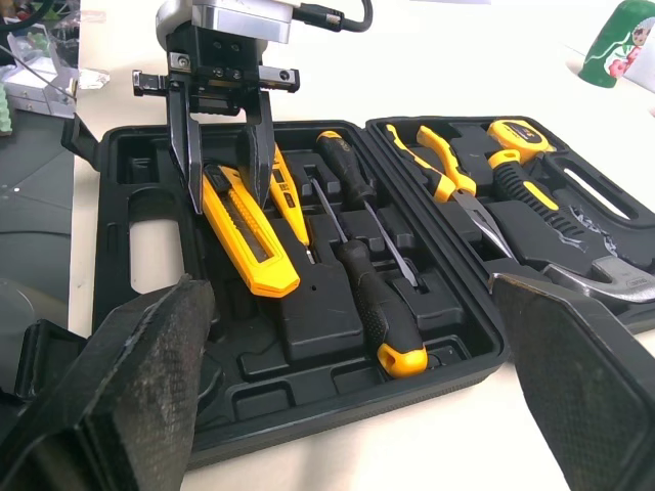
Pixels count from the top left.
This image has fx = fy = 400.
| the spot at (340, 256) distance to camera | 23.4 cm. |
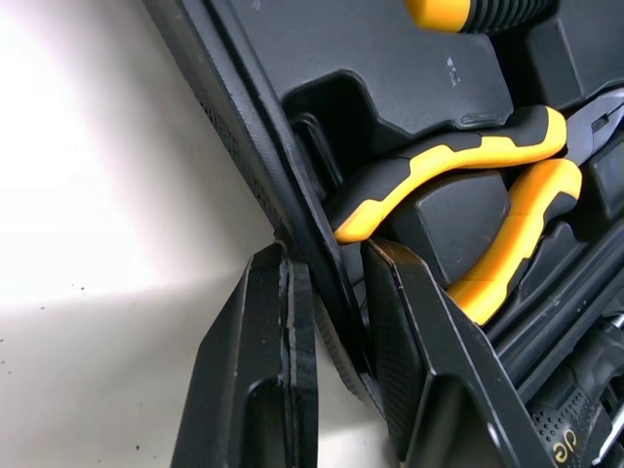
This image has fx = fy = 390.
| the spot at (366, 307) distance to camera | 9.7 cm. |
